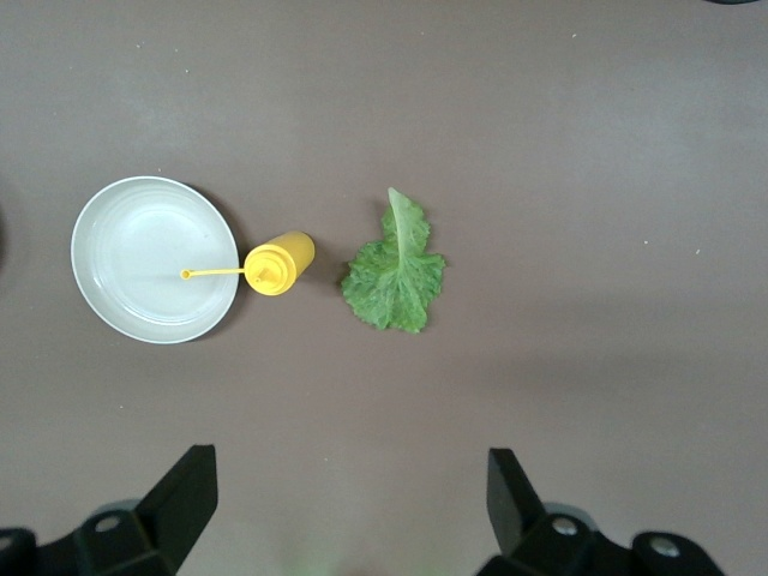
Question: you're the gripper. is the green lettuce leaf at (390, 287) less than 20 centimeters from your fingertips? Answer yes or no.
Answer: No.

